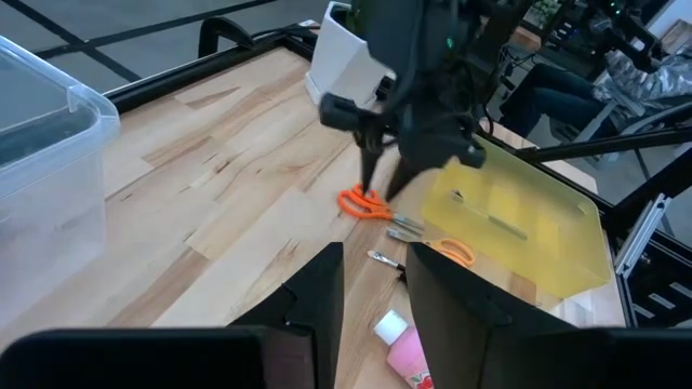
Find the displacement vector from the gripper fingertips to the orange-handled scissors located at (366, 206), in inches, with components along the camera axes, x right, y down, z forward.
[0.5, -0.3, 14.3]

